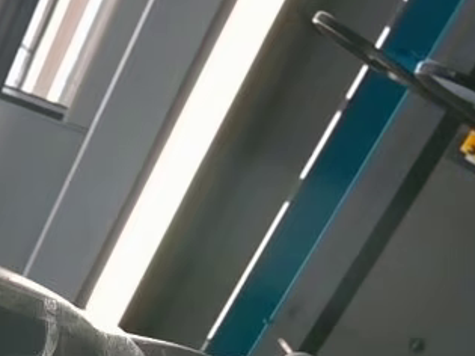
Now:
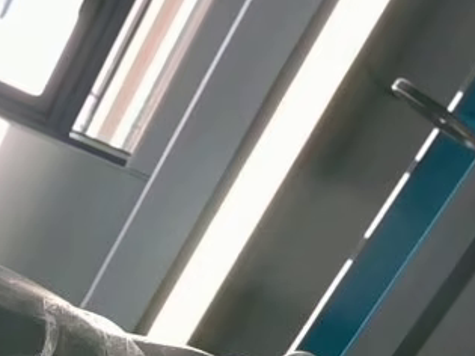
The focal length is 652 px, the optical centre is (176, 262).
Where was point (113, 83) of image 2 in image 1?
[46, 36]
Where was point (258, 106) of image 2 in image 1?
[194, 53]
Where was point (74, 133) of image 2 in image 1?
[8, 88]
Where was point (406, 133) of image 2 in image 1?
[341, 74]
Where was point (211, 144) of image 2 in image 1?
[149, 93]
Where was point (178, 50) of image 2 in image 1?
out of view
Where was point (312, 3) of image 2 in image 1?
out of view
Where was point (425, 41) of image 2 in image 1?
out of view
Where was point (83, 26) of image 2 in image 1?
out of view
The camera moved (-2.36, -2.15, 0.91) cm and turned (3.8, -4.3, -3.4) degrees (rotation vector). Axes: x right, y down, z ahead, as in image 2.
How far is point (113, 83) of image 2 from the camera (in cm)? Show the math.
In image 1: (46, 36)
Lens distortion: small
With the camera's turn undone = (46, 36) rotated by (-3.8, 4.3, 3.4) degrees = (110, 80)
Shift in x = 110 - 113 = -3 px, too small to triangulate
Depth ~ 273.0 cm
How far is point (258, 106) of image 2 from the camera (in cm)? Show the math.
In image 1: (194, 53)
Lens distortion: small
With the camera's turn undone = (194, 53) rotated by (-3.8, 4.3, 3.4) degrees = (253, 102)
Shift in x = 253 - 258 = -5 px, too small to triangulate
Depth ~ 282.3 cm
